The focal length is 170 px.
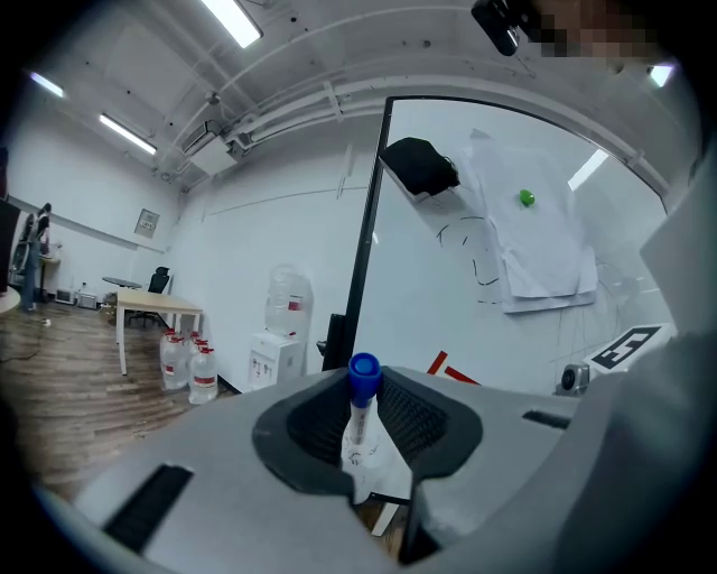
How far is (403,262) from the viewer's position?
0.237m

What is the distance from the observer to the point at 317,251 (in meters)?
1.317

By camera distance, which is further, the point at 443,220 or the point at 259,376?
the point at 259,376

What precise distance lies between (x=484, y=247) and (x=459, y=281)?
0.066m

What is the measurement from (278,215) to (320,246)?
677 millimetres

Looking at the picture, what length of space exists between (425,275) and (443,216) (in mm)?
96

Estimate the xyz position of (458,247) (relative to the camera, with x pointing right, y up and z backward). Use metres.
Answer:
(0.141, 0.054, -0.219)

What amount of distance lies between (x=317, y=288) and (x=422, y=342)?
1120 millimetres

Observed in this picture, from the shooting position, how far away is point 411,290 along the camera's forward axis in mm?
228

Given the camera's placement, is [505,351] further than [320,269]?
No

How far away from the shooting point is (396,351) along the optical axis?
8.66 inches

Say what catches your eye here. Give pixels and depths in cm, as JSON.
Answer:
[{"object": "blue-capped marker", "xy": [361, 406], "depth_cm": 11.1}]

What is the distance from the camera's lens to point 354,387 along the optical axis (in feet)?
0.333

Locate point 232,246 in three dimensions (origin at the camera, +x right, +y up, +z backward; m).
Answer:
(-1.506, 0.461, -1.696)

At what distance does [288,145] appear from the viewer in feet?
5.923

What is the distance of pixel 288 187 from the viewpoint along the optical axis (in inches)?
62.71

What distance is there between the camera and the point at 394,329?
22.6 centimetres

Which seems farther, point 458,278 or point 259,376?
point 259,376
